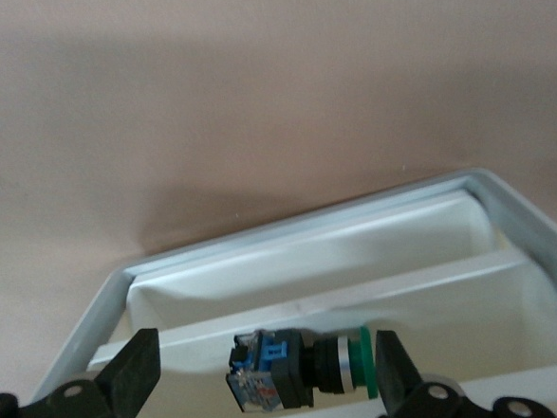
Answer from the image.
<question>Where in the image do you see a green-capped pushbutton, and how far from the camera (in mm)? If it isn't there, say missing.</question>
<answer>(x=303, y=364), 192 mm</answer>
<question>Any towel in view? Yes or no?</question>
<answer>No</answer>
